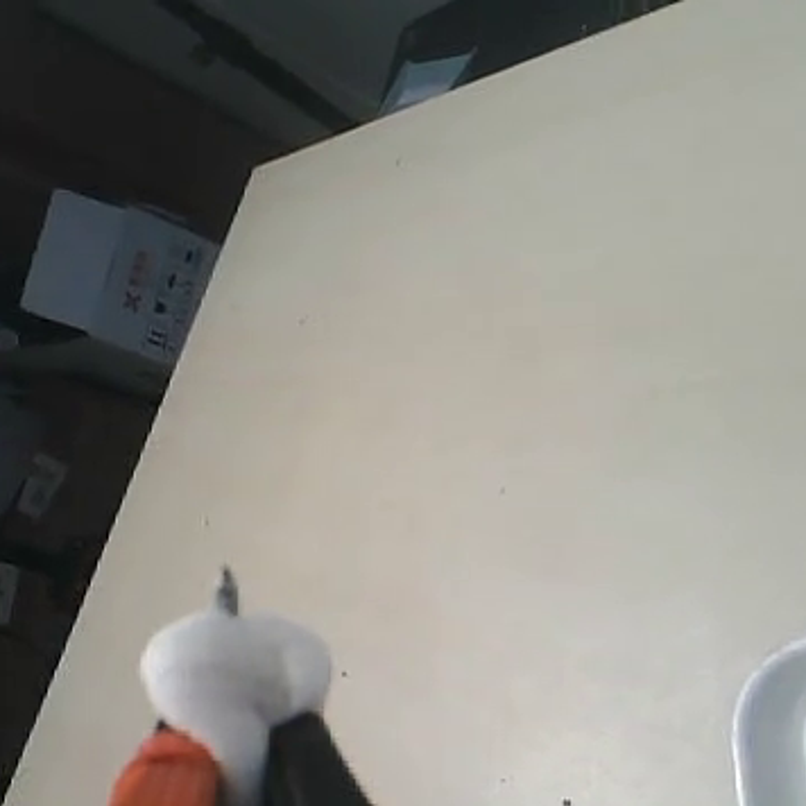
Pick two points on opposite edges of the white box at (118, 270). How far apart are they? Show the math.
True size ≈ 20.5 cm
Opposite edges: (90, 334), (144, 211)
Size in the image = √((144 − 90)² + (334 − 211)²) = 134 px
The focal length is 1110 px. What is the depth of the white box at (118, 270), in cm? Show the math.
Depth = focal length × true size / size in the image = 1110 × 20.5 / 134 = 169.8 cm
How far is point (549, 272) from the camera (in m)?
0.56
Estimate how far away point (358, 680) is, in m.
0.57
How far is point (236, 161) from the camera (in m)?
1.84
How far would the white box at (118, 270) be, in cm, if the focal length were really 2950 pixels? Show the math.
Depth = focal length × true size / size in the image = 2950 × 20.5 / 134 = 451.3 cm
